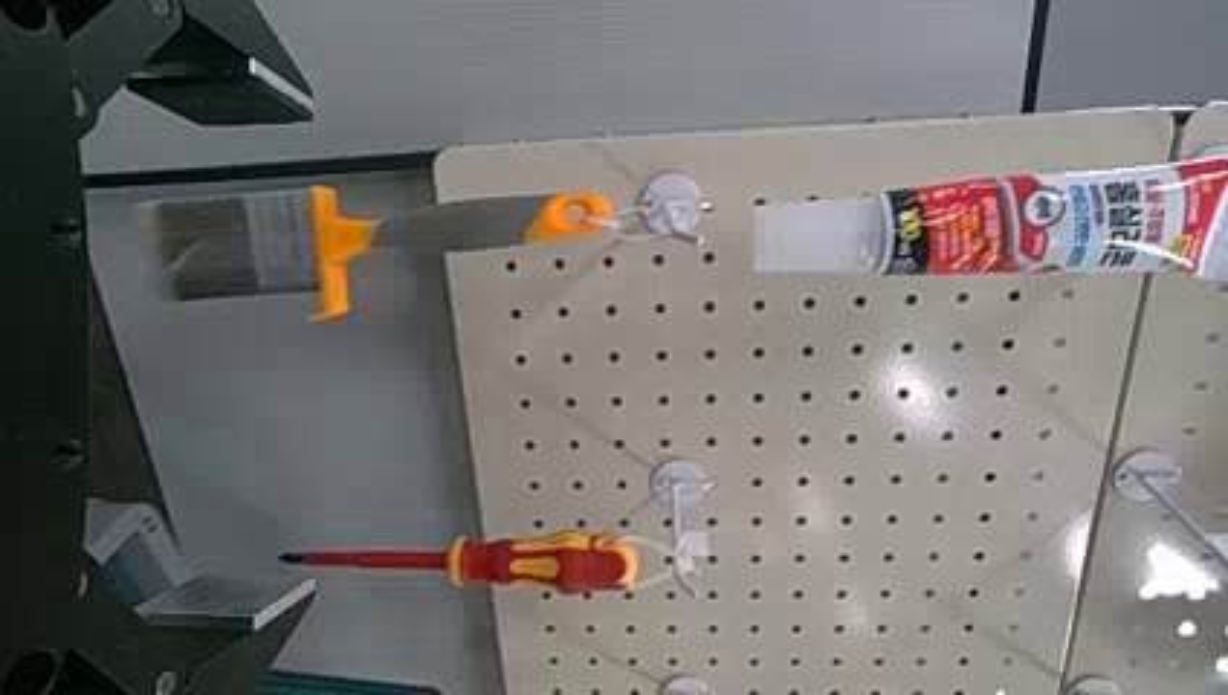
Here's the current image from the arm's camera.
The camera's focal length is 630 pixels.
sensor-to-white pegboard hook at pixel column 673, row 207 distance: 34.9 cm
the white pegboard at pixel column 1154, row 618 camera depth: 41.7 cm
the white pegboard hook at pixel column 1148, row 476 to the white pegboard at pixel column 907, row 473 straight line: 14.3 cm
